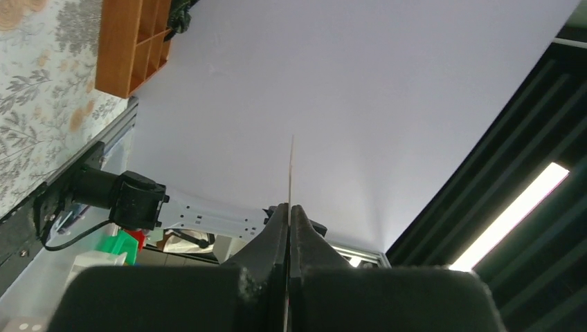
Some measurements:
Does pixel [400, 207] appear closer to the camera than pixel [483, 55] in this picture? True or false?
False

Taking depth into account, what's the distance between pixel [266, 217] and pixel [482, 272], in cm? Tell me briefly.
Looks like 249.3 cm.

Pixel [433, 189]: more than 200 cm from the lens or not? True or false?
False

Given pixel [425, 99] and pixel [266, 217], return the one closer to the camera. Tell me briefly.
Looks like pixel [266, 217].

